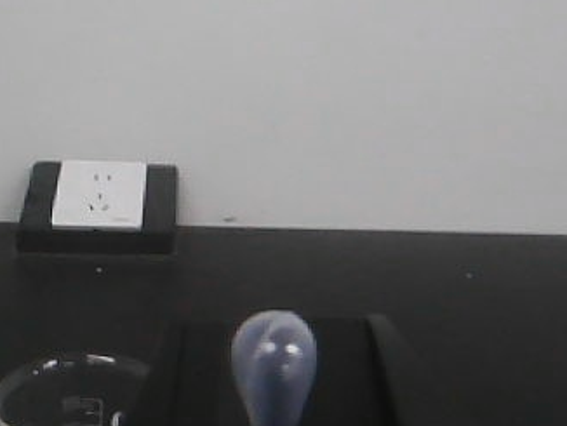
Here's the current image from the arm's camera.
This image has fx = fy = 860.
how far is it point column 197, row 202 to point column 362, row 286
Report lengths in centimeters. 22.7 cm
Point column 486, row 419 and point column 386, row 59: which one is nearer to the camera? point column 486, row 419
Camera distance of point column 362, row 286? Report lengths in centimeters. 78.3 cm
